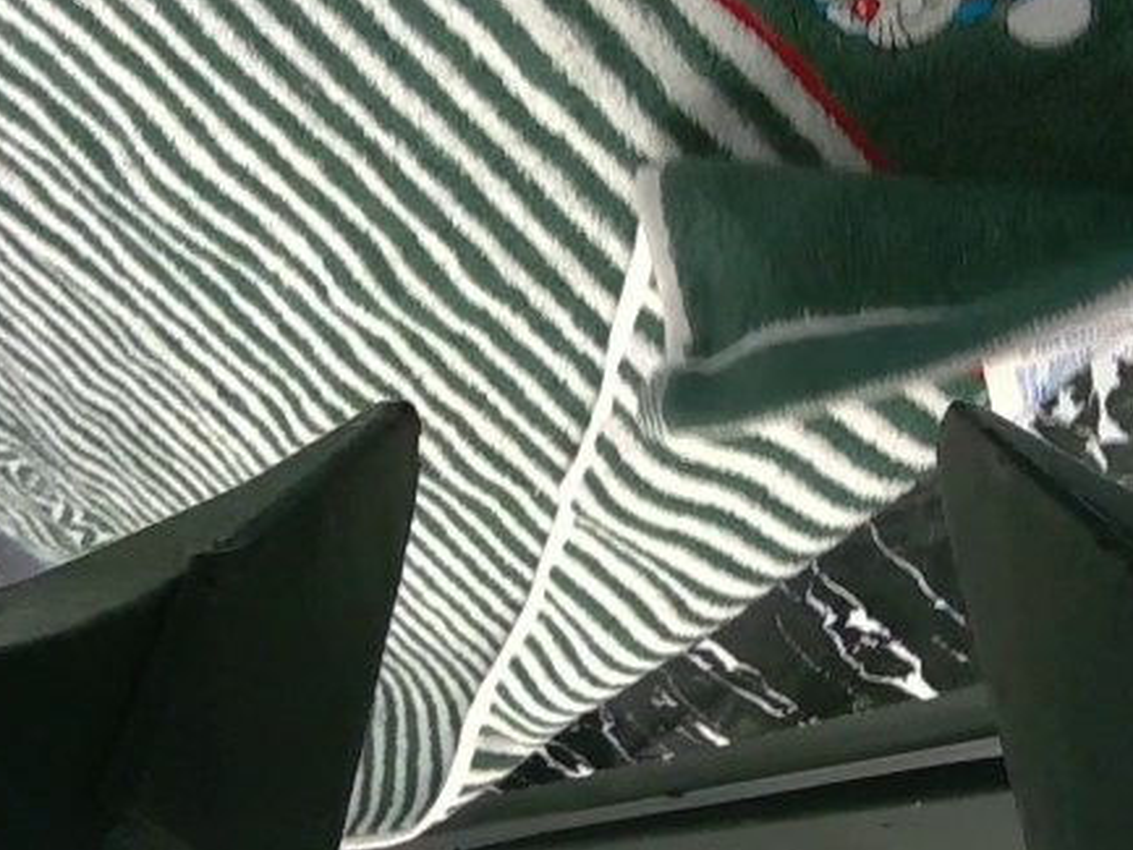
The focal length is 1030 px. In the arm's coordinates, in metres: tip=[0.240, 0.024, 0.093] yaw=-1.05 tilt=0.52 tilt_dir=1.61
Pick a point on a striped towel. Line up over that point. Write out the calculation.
Striped towel: pixel (325, 56)
Going straight down, the gripper lands at: (847, 196)
Offset right in the picture ≈ -0.137 m
Offset up in the picture ≈ 0.002 m
Picture right, in the arm's axes = (cos(yaw), sin(yaw)) = (cos(-1.05), sin(-1.05)) = (0.498, -0.867)
Picture up, in the arm's axes = (-sin(yaw), cos(yaw)) = (0.867, 0.498)
Move = offset right · picture right + offset up · picture up = -0.137 · (0.498, -0.867) + 0.002 · (0.867, 0.498) = (-0.066, 0.120) m
New position = tip + move = (0.240, 0.024) + (-0.066, 0.120) = (0.174, 0.144) m
Length of the move = √((-0.066)² + 0.120²) = 0.137 m
Lined up before the move (within 0.02 m)? 0.137 ≥ 0.02, so no
